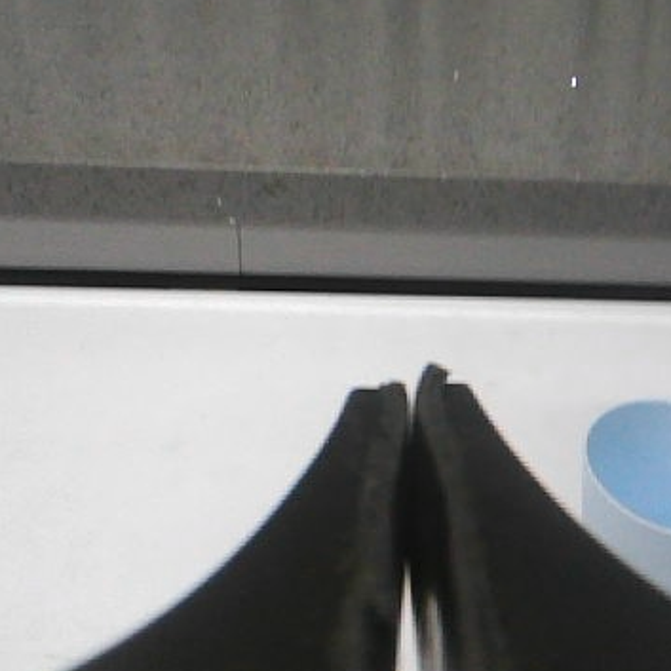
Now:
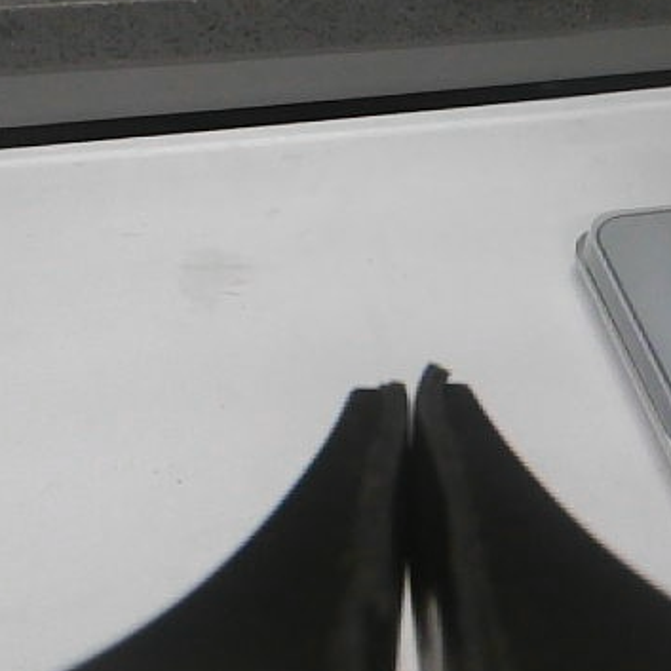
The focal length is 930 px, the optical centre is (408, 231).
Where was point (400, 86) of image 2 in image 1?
[629, 280]
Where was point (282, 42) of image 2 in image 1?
[520, 224]
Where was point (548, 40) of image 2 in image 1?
out of view
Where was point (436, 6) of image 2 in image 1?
out of view
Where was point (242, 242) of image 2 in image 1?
hidden
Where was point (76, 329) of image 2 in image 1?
hidden
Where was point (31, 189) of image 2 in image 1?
[265, 337]
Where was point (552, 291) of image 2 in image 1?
out of view
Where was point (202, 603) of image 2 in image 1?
on the gripper
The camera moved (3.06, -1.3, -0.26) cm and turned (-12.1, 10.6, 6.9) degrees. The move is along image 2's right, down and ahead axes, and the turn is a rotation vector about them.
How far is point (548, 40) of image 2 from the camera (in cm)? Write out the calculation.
Same point in image 1: out of view, so can't triangulate
Depth ≈ 62.4 cm
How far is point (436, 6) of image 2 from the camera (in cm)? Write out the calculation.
Same point in image 1: out of view, so can't triangulate
Depth ≈ 56.7 cm
